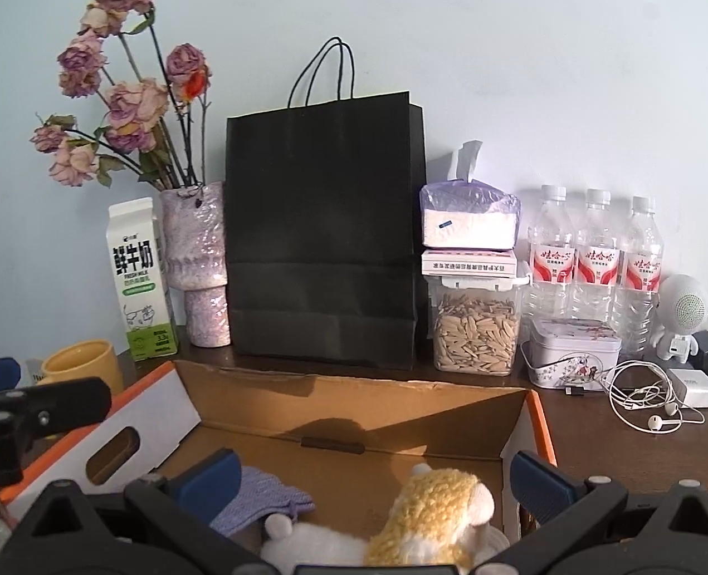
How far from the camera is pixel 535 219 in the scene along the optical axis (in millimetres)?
494

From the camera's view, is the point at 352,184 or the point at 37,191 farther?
the point at 37,191

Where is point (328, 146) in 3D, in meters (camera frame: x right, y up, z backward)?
(-0.032, 0.170, -0.478)

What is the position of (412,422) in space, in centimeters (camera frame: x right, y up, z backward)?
(4.7, -10.8, -32.0)

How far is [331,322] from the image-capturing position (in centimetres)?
51.7

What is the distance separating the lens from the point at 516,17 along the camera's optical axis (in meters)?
0.448

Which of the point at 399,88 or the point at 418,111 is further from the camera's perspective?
the point at 399,88

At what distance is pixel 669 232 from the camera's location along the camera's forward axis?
451 mm

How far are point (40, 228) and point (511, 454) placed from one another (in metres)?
1.137

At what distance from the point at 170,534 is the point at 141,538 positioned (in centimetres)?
2.0

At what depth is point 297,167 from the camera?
496 millimetres

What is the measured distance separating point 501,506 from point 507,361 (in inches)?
8.75

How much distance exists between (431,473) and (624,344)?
1.329 ft

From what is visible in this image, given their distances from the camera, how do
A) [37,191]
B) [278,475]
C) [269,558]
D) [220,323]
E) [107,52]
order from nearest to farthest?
[269,558] → [278,475] → [220,323] → [107,52] → [37,191]

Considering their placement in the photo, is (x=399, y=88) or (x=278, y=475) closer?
(x=278, y=475)

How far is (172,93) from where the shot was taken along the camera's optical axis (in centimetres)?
44.1

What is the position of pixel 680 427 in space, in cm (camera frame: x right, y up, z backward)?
(34.1, -13.1, -31.6)

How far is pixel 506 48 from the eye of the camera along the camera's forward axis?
46.6cm

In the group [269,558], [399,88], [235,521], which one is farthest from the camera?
[399,88]

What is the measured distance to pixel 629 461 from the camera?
28.3cm

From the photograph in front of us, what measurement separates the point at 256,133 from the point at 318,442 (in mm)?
385

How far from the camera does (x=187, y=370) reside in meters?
0.371

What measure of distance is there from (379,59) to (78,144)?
433mm
